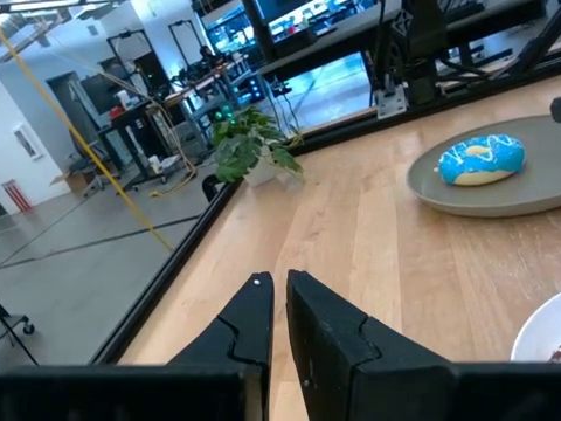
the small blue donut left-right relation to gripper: Right.
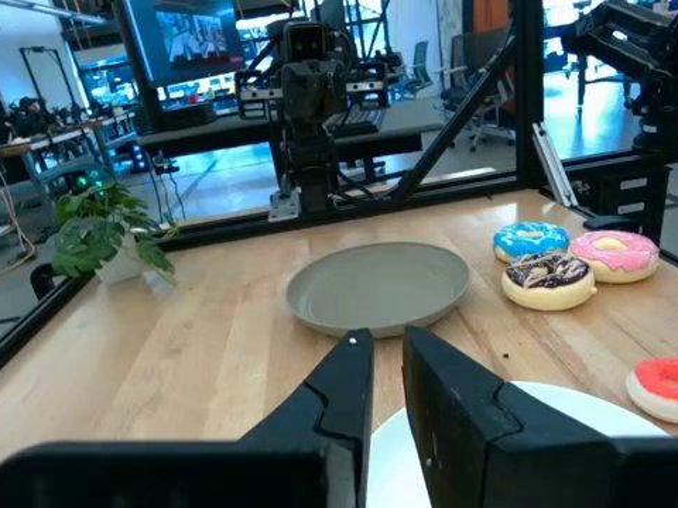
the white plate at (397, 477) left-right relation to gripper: Right.
